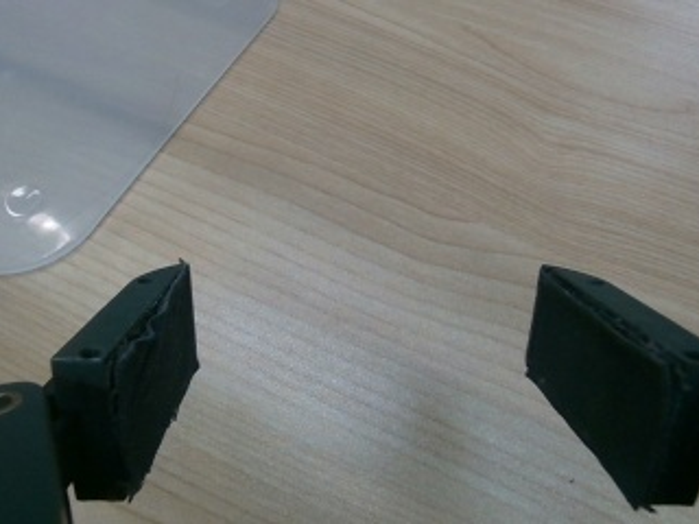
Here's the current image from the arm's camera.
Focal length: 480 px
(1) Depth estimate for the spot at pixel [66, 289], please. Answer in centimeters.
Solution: Around 14.0 cm
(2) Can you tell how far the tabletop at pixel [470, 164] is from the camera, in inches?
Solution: Around 6.9 in
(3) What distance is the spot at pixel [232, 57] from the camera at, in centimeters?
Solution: Around 18.8 cm
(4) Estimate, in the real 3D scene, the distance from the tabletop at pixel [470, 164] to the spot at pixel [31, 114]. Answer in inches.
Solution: Around 6.4 in
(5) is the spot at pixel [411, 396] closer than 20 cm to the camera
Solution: Yes
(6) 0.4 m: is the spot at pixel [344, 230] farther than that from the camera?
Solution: No
